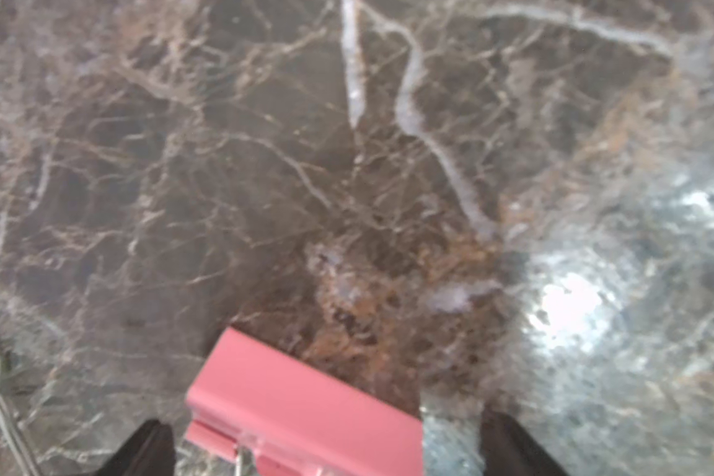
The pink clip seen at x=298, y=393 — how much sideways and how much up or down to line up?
Approximately 0.006 m left and 0.012 m up.
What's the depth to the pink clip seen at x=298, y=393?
It's roughly 0.092 m from the lens.
